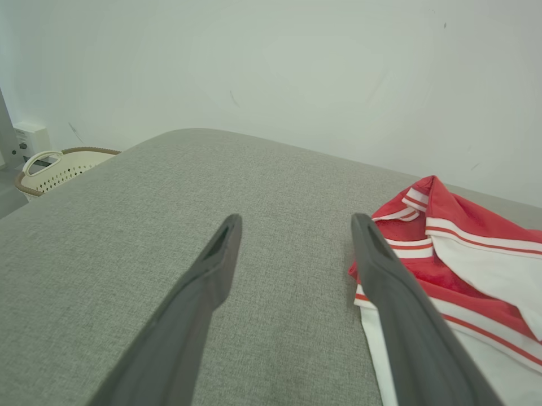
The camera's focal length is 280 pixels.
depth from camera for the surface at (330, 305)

Its depth is about 0.200 metres.

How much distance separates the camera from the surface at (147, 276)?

0.206 metres, roughly.

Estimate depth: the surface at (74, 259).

Depth: 0.214 metres.

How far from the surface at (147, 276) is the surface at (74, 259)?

Around 0.060 metres.

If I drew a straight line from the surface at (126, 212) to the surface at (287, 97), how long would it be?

About 0.428 metres.

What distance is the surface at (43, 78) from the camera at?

It's 0.687 metres away.

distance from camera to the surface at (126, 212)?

About 0.262 metres from the camera.

